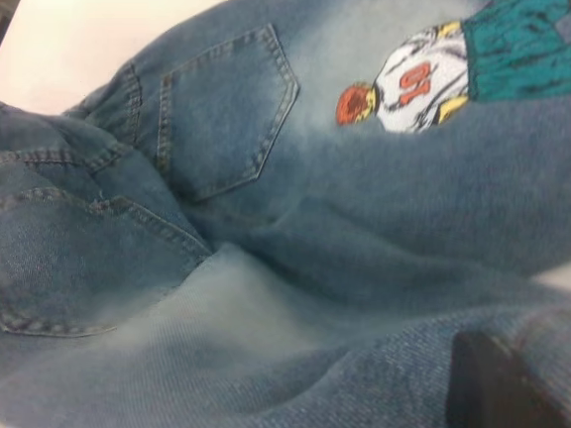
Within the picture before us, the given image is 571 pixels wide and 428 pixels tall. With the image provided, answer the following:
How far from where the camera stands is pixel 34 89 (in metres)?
0.681

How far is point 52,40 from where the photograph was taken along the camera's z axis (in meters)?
0.689

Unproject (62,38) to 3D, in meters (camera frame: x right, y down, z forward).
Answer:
(-0.248, -0.197, 0.673)

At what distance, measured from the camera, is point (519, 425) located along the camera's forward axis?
0.295 feet

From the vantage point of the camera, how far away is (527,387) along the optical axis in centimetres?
10.4

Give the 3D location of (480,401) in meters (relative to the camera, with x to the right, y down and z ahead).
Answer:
(0.031, 0.030, 0.099)

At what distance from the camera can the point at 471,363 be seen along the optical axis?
111 millimetres

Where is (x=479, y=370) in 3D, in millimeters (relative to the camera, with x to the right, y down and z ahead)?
(34, 27, 107)

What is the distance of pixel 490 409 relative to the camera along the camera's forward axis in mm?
95

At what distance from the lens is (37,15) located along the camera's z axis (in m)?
0.731

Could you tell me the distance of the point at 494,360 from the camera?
11.1cm

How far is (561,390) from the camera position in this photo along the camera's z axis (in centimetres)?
11.3
